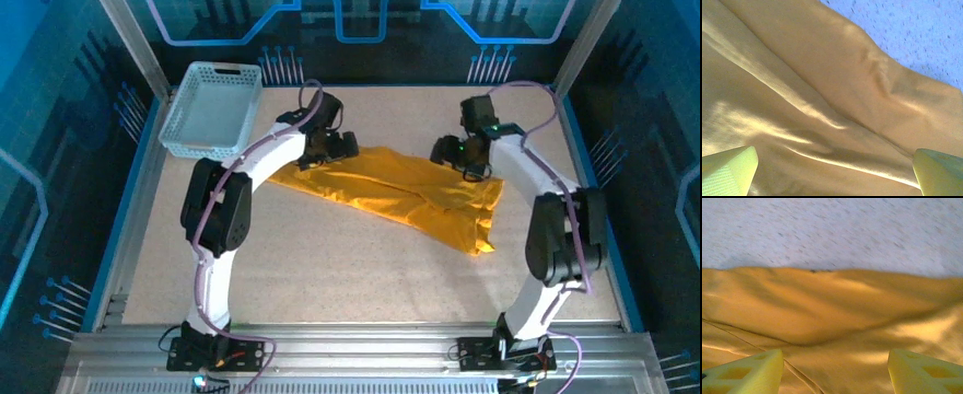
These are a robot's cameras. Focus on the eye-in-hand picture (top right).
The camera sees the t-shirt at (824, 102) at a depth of 15.0 cm.
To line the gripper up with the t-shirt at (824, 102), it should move 1.0 cm left and 0.1 cm up.
